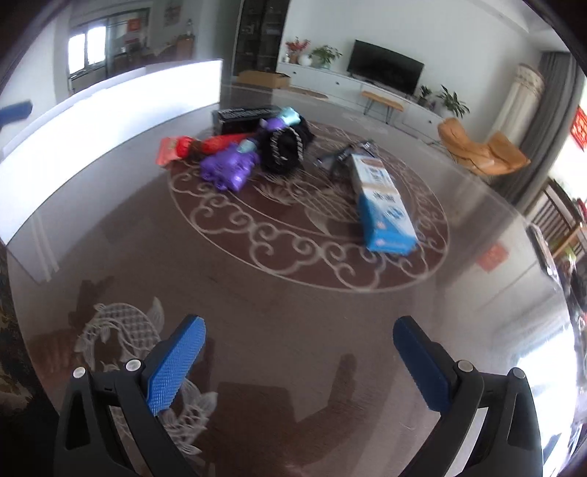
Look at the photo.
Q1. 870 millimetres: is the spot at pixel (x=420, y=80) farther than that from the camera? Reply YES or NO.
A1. YES

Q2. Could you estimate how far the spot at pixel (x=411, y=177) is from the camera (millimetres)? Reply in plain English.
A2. The spot at pixel (x=411, y=177) has a depth from the camera of 309 millimetres.

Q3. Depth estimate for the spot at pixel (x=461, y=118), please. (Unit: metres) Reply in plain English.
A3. The depth of the spot at pixel (x=461, y=118) is 1.814 metres.

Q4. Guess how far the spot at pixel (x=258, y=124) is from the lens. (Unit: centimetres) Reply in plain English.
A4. The spot at pixel (x=258, y=124) has a depth from the camera of 25.4 centimetres.

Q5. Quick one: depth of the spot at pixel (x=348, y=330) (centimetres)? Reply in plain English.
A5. Seen from the camera, the spot at pixel (x=348, y=330) lies at a depth of 14.4 centimetres.

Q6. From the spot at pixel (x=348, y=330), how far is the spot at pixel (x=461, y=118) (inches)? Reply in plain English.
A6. distance from the spot at pixel (x=348, y=330) to the spot at pixel (x=461, y=118) is roughly 120.2 inches

